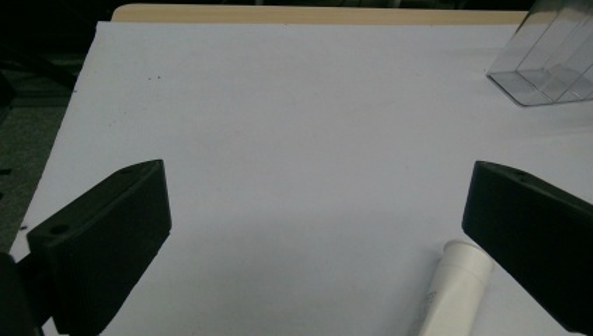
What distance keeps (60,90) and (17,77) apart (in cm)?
16.7

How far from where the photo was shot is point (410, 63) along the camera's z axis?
0.330 m

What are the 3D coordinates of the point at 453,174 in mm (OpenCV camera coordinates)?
(123, 5, 236)

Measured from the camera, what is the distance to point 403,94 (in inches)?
11.55

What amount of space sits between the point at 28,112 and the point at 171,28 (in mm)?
980

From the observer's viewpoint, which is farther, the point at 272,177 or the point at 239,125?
the point at 239,125

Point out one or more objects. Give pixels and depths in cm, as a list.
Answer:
- smooth white cylinder [453, 290]: 15.5 cm

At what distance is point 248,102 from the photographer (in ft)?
0.850

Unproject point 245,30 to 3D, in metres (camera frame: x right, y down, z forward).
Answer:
(-0.056, -0.152, 0.334)

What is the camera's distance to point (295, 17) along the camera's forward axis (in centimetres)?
39.7

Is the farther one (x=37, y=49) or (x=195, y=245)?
(x=37, y=49)

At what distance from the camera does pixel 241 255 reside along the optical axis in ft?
0.575

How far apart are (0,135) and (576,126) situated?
1311mm

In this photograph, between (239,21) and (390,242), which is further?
(239,21)

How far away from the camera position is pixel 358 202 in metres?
0.209

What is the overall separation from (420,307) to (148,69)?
28.0 centimetres

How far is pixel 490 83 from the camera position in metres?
0.325

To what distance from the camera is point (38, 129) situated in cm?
93.2
